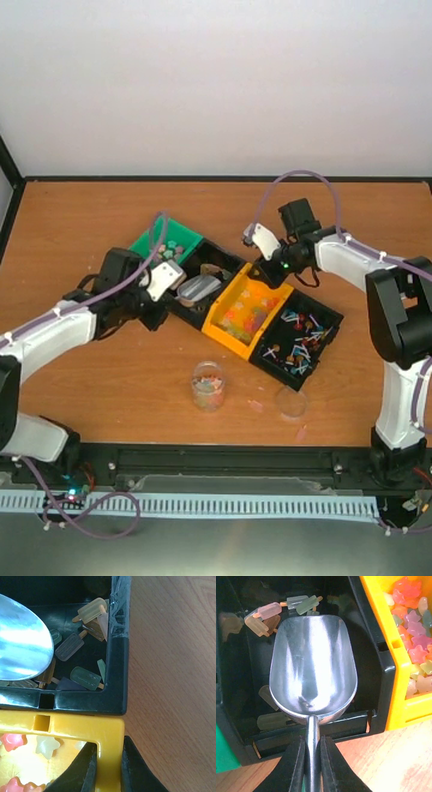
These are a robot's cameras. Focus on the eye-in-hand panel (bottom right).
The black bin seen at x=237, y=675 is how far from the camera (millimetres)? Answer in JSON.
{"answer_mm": 136}
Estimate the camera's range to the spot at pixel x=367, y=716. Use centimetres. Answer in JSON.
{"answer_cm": 14.4}
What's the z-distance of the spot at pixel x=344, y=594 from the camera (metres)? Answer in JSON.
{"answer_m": 0.156}
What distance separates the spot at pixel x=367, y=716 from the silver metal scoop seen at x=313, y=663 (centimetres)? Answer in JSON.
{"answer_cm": 6.3}
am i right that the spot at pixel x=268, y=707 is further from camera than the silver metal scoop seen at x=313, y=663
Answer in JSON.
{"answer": true}
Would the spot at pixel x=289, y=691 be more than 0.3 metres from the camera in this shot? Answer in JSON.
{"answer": false}
